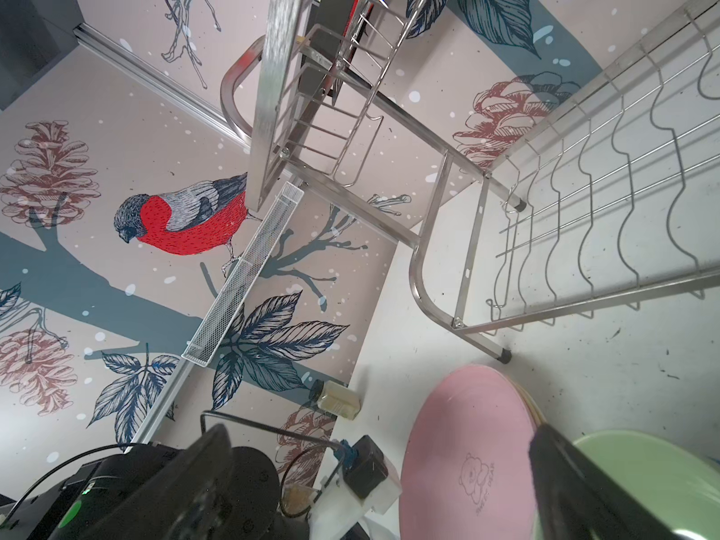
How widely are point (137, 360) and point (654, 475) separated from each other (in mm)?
846

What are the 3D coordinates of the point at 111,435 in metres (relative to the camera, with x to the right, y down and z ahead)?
(-0.501, 0.314, 0.661)

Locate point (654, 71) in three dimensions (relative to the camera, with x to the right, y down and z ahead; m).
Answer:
(0.359, -0.227, 0.340)

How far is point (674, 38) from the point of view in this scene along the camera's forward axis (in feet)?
1.092

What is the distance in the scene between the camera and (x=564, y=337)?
0.973 feet

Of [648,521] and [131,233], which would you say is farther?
[131,233]

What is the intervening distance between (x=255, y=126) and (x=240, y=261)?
631 mm

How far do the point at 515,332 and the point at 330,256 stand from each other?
0.630 m

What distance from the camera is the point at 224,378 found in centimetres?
75.2

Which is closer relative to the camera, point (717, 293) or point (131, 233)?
point (717, 293)

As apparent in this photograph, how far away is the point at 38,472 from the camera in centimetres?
61.6

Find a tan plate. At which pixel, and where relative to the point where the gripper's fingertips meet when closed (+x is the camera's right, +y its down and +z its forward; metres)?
[529,405], offset (0.144, 0.063, 0.164)

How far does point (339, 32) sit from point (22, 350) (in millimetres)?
807

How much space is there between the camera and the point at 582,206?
34.6 cm

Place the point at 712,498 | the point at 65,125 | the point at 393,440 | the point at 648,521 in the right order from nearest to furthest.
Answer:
the point at 648,521 < the point at 712,498 < the point at 393,440 < the point at 65,125

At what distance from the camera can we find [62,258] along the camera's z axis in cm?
69.8

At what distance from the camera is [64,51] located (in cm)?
83.6

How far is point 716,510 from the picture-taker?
11.4cm
